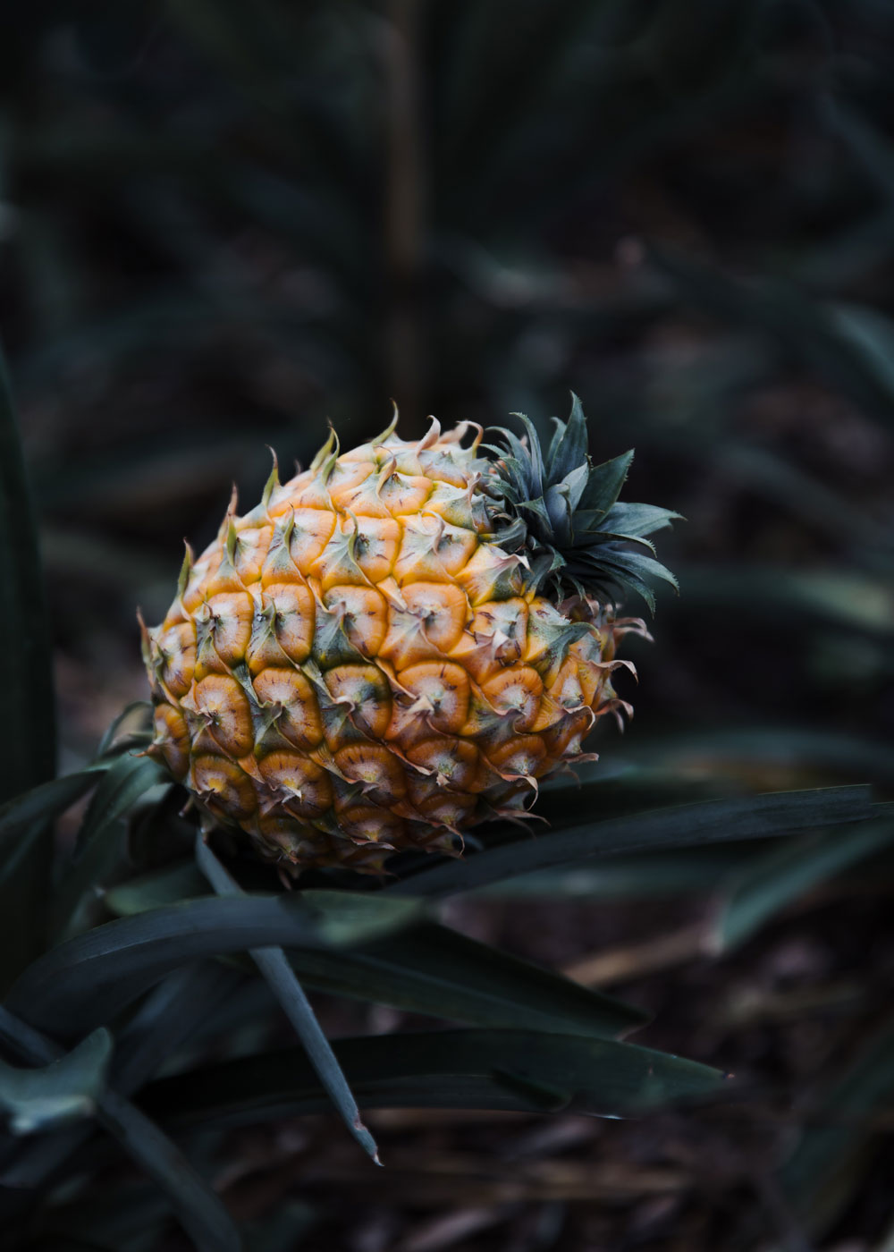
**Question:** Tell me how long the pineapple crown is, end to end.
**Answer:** I'd guess 8 centimetres.

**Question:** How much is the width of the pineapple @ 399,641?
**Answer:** It's about 13 centimetres across.

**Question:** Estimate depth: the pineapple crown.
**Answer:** That's 47 centimetres.

